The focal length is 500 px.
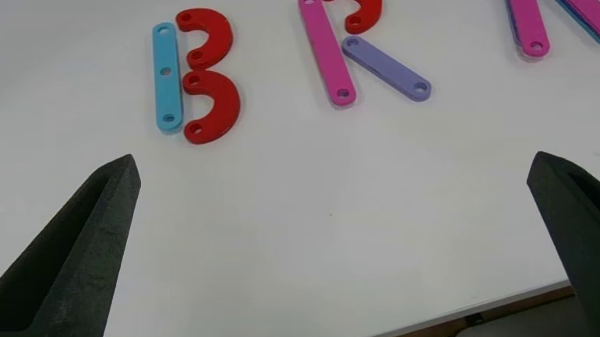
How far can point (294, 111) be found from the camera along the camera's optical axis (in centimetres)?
38.5

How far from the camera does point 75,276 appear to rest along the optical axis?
85mm

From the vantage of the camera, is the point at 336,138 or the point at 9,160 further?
the point at 9,160

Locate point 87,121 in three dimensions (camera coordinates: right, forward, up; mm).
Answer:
(-171, 406, 38)

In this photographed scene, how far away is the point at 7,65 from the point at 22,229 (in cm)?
18.0

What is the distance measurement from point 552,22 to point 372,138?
0.18m

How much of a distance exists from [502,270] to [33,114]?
37.8cm

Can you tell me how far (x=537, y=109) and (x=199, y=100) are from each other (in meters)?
0.25

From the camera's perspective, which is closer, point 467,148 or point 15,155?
point 467,148

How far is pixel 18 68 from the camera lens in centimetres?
45.1

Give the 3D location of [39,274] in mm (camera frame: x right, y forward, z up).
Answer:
(-45, 85, -18)

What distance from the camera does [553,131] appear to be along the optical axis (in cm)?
34.8

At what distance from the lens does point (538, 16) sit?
39.3 cm

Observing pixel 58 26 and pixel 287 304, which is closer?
pixel 287 304

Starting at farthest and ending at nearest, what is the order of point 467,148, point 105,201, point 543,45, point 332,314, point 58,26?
point 58,26 → point 543,45 → point 467,148 → point 332,314 → point 105,201

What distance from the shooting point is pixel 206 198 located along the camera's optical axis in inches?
13.90

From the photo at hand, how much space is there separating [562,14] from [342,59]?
0.18 meters

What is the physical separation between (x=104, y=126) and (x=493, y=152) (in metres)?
0.29

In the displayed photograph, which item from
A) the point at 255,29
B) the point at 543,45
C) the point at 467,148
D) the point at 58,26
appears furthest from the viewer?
the point at 58,26

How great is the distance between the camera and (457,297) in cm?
29.5

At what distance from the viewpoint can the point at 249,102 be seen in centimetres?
39.6

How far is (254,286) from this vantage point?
314 mm

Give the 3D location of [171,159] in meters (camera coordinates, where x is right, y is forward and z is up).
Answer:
(-0.096, 0.375, 0.006)
